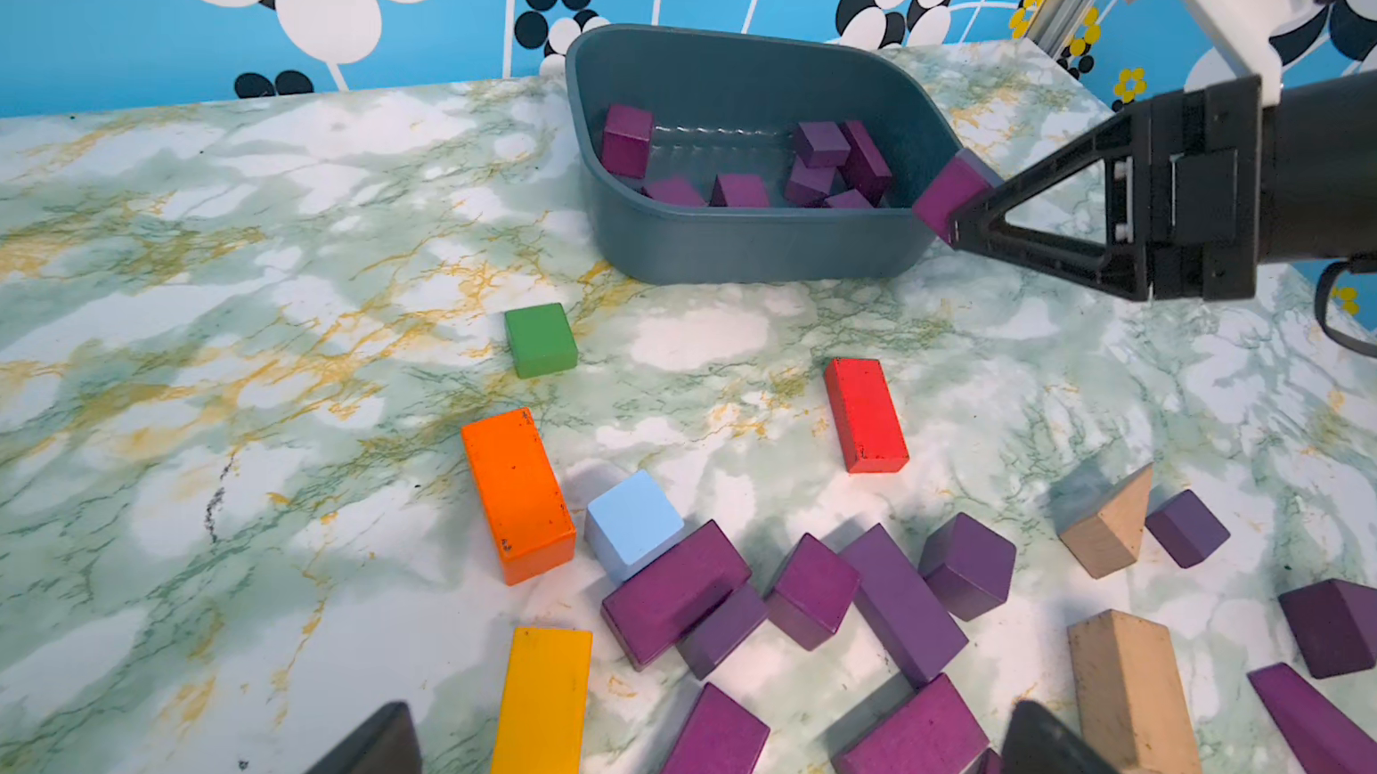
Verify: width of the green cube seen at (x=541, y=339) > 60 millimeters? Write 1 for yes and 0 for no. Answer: 0
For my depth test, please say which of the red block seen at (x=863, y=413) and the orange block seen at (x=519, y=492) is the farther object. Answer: the red block
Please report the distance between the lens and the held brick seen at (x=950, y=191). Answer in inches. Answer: around 10.4 inches
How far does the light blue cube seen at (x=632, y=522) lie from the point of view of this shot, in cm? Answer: around 24.3 centimeters
